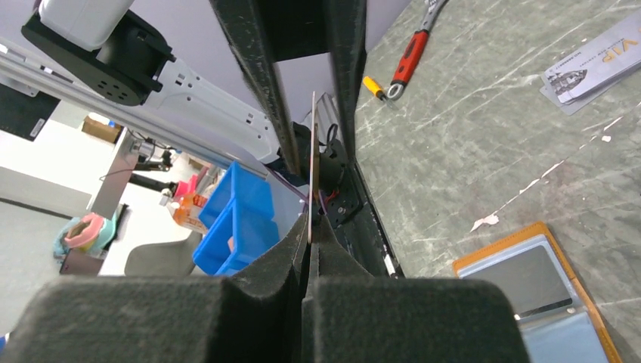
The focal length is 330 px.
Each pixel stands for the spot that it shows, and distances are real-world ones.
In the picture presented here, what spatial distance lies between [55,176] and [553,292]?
3.705 metres

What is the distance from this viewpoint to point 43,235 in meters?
2.770

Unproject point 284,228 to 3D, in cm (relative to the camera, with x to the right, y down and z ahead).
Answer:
(-9.2, 10.5, 72.1)

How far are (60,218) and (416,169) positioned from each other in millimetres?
3541

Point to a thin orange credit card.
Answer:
[311, 166]

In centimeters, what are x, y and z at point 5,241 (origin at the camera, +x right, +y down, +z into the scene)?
(-256.3, 49.2, 259.5)

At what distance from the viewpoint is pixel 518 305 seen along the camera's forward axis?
29.3 centimetres

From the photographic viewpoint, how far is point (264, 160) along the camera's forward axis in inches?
20.31

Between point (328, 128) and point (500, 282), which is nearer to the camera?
point (500, 282)

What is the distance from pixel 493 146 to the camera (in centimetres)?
39.1

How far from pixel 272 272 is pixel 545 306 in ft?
0.957

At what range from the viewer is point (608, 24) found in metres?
0.341

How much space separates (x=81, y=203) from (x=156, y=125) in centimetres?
288.0

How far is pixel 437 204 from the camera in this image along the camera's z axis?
0.423 metres

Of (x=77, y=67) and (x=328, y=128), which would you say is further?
(x=328, y=128)

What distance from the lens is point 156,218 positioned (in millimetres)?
2896

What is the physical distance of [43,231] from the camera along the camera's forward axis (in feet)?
9.158

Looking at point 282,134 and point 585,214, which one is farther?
point 585,214
